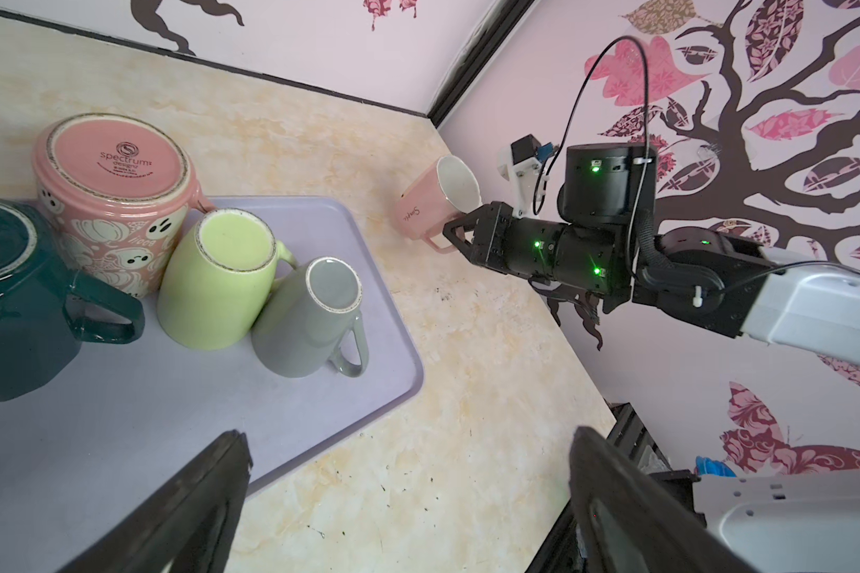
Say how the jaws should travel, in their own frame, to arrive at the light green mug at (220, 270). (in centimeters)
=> 12.9 left, 3.4 down, 15.2 forward
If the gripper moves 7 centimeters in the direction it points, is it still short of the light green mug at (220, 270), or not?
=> Yes.
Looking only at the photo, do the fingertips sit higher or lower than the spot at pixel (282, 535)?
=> Higher.
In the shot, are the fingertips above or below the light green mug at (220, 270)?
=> Below.
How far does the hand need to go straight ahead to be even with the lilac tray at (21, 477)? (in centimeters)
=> 7.0
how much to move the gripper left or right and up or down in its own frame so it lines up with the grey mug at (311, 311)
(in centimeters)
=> 7.4 left, 7.9 down
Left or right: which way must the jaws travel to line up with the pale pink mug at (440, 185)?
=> right
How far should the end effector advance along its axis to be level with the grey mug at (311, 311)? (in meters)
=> 0.169
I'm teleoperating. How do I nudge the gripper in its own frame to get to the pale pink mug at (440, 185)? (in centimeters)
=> 4.7 right, 4.7 down, 38.6 forward
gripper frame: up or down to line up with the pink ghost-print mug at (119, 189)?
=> up
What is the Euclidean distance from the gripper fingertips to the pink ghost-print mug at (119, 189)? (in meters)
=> 0.234
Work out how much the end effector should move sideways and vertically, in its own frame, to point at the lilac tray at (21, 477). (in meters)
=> 0.232 left, 0.123 down
